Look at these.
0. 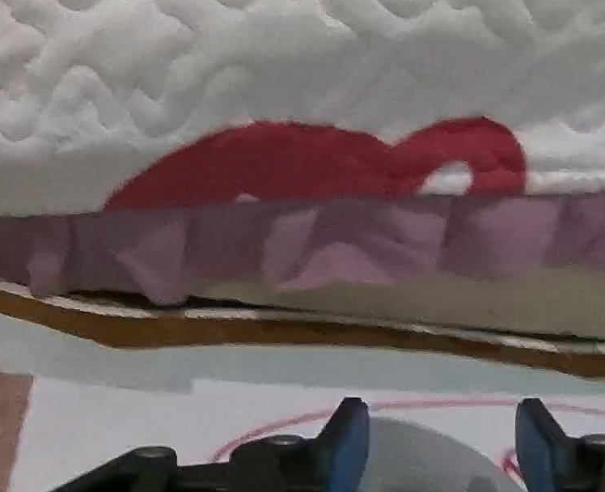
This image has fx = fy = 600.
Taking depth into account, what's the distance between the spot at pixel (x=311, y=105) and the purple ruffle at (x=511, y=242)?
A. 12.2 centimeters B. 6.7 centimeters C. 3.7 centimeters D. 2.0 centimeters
A.
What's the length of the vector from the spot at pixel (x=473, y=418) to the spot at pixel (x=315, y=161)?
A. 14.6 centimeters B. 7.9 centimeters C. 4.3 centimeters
A.
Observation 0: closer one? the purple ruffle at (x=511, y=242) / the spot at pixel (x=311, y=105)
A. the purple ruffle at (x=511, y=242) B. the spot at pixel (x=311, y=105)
B.
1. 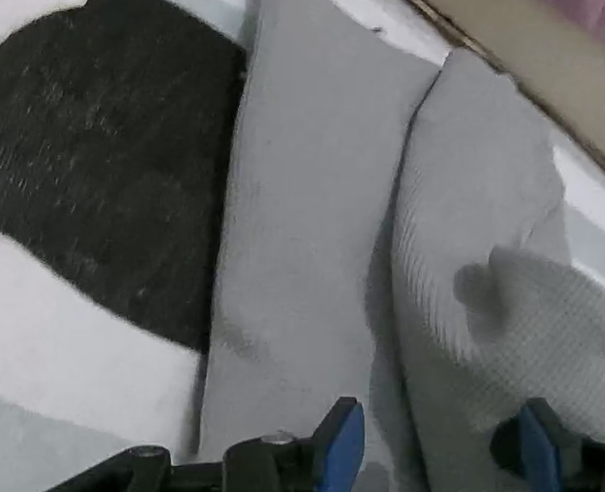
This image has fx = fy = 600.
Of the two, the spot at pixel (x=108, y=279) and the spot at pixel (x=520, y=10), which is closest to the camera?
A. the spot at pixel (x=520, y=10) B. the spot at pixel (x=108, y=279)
B.
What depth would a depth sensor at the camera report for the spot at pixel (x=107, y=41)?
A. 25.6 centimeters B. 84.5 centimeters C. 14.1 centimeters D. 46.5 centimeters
A.
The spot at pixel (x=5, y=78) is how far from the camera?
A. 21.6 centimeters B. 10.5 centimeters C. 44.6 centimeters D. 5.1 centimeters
A.
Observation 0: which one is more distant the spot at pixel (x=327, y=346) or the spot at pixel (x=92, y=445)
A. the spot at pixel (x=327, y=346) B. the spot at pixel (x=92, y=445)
A.
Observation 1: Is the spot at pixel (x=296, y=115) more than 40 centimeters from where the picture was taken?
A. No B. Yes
A.
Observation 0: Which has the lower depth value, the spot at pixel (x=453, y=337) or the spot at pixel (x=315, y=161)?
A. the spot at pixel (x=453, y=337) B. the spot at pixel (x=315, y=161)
B.
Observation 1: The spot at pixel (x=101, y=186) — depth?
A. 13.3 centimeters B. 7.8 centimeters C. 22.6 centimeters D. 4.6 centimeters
C.
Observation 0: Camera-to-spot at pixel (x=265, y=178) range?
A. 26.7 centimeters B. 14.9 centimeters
A.
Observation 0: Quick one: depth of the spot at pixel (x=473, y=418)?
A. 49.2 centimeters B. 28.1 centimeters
B.
